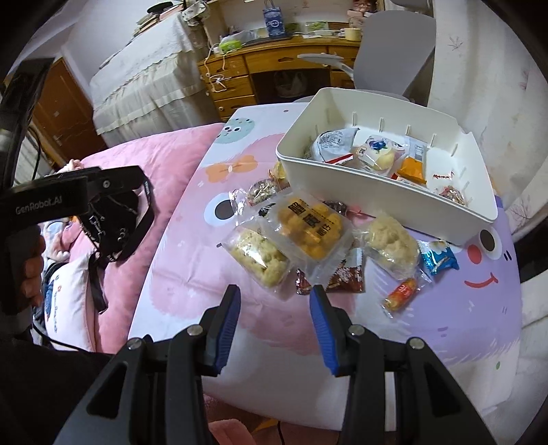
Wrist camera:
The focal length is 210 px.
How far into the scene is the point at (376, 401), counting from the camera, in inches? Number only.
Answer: 1.7
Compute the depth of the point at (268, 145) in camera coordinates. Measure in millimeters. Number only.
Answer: 409
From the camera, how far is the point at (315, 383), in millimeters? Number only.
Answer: 196
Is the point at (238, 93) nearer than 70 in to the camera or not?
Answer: yes
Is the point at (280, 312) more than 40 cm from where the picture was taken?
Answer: no
